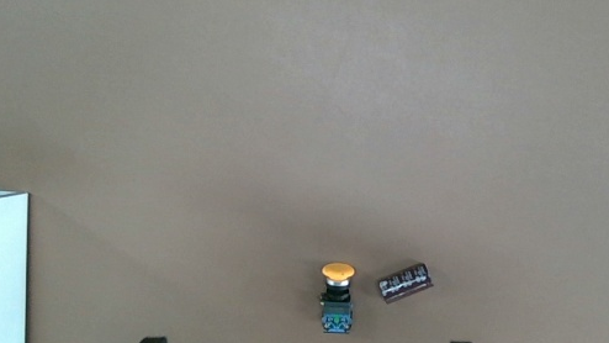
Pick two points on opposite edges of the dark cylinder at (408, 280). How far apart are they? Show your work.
Actual size ~ 6.2 cm
Endpoints: (380, 292), (428, 273)
Size in pixels = sqrt((428 - 380)**2 + (292 - 273)**2) = 52 px
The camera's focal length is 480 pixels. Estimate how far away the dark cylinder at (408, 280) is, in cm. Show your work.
Distance = focal length * actual size / size in pixels = 480 * 6.2 / 52 = 57.2 cm
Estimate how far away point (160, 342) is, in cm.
15.9
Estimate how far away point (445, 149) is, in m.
0.58
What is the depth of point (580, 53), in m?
0.56
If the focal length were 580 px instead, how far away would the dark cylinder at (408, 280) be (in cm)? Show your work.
Distance = focal length * actual size / size in pixels = 580 * 6.2 / 52 = 69.2 cm
